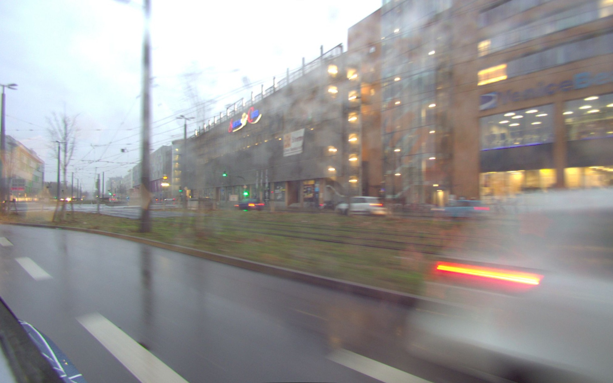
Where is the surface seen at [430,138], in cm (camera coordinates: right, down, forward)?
(1469, -580, 3642)

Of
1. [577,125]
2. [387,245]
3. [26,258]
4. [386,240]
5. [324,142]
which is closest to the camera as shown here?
[26,258]

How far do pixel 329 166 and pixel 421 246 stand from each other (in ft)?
124

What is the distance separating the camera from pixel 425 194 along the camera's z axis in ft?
128

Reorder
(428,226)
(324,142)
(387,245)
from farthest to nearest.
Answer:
(324,142) → (428,226) → (387,245)

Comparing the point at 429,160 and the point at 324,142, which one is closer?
the point at 429,160

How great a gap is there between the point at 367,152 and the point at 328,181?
754 cm

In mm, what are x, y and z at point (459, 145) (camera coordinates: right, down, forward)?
(18420, -5153, 37242)

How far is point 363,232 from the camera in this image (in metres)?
14.4

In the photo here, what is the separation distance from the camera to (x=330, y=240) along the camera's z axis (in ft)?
38.7

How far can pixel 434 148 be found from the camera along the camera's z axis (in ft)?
131

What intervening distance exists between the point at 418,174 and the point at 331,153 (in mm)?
13148

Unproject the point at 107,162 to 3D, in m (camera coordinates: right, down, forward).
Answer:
(-22.65, -3.11, 37.08)

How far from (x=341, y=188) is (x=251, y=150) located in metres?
30.0

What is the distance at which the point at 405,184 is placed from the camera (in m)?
41.2

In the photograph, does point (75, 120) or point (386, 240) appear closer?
point (386, 240)

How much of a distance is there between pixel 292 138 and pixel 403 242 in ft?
154

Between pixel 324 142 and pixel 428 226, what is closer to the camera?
pixel 428 226

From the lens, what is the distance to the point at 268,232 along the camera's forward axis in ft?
47.2

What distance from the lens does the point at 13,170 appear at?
23.9 m

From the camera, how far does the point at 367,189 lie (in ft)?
161

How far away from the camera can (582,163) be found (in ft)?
93.5

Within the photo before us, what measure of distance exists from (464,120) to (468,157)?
4.31 metres
